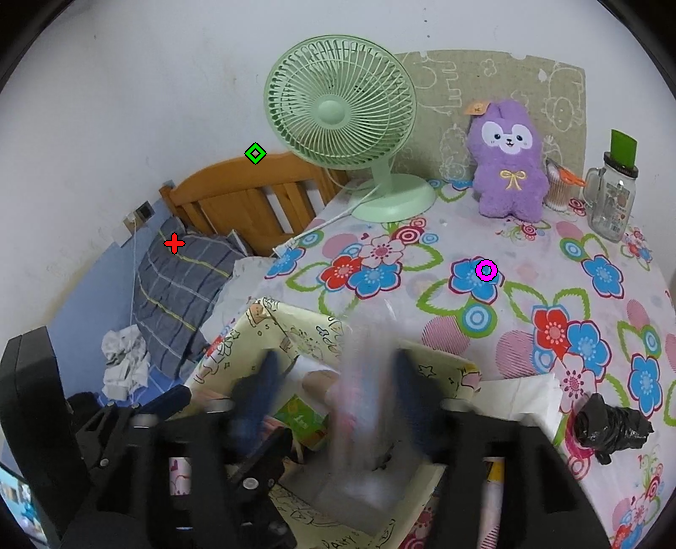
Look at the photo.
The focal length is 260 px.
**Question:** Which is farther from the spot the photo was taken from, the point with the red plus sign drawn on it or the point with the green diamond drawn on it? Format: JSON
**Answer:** {"answer": "point with the red plus sign drawn on it"}

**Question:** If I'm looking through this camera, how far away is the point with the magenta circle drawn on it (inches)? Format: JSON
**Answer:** {"answer_in": 11.9}

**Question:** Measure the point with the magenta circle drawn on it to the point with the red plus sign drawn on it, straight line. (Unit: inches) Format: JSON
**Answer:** {"answer_in": 44.7}

